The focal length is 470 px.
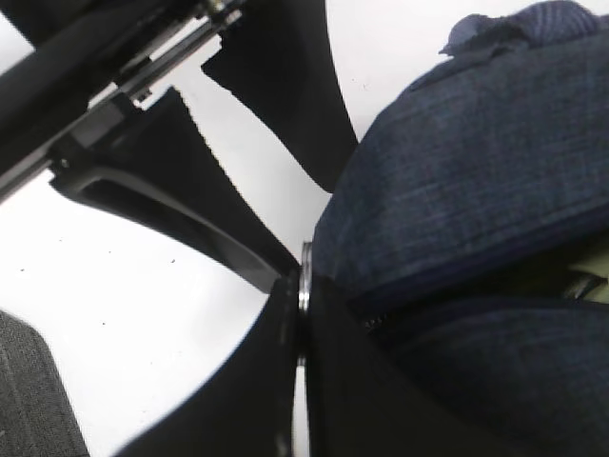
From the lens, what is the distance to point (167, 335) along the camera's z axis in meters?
0.26

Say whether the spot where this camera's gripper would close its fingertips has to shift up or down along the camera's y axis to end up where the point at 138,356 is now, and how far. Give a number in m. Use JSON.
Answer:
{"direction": "down", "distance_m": 0.054}

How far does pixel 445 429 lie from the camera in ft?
0.20

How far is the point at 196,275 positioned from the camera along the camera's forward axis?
284 mm

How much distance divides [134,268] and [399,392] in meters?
0.24

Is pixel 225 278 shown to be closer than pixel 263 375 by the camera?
No

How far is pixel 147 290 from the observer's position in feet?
0.91

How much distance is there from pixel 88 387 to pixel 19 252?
103 millimetres

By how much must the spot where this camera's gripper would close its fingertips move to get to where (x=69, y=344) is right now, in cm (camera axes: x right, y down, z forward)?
(-13.0, 4.8, 14.0)

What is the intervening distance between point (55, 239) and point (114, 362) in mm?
95

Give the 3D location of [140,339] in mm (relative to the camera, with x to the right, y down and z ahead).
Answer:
(-93, 72, 262)

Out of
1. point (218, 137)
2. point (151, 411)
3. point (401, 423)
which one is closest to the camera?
point (401, 423)

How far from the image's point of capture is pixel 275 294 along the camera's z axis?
10.7 cm

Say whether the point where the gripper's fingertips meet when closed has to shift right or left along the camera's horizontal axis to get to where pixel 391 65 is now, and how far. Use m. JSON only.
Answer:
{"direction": "right", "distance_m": 0.075}

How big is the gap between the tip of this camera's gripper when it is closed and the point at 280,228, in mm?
187

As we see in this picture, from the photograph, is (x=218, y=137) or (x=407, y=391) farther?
(x=218, y=137)

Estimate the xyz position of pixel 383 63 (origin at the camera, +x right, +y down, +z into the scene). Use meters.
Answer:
(0.067, -0.129, 0.409)

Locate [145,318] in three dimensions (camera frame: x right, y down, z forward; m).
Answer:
(-0.093, 0.061, 0.269)

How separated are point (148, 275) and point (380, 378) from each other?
0.23m

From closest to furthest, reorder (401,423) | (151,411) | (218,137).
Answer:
1. (401,423)
2. (151,411)
3. (218,137)

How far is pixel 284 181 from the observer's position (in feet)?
1.08

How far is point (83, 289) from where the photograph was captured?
27.9cm

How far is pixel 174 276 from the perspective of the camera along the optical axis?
0.930 ft

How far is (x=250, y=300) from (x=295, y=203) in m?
0.08

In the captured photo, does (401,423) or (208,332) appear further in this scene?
(208,332)

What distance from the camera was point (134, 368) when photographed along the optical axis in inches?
9.97

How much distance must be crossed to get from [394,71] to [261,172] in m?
0.16
